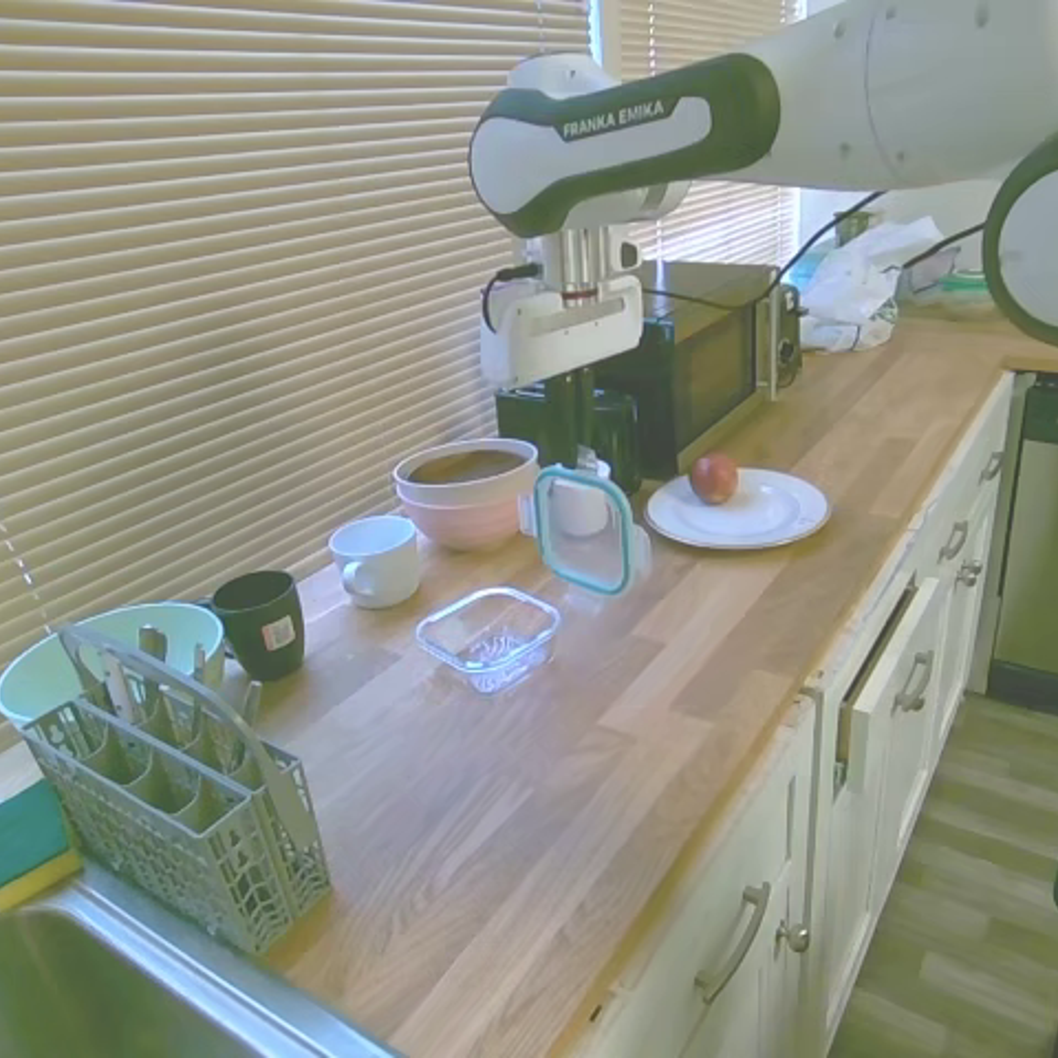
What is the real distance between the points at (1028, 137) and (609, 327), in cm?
44.6
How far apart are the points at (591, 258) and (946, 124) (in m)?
0.358
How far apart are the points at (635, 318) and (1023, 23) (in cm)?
48.5
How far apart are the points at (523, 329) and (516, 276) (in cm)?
4.5
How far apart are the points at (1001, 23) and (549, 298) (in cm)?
41.9
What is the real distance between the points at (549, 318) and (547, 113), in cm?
20.8
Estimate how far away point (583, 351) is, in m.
0.805
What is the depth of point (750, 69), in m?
0.487
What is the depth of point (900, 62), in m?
0.449
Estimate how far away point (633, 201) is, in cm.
65.7
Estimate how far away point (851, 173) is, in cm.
50.8
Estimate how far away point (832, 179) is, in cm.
51.9
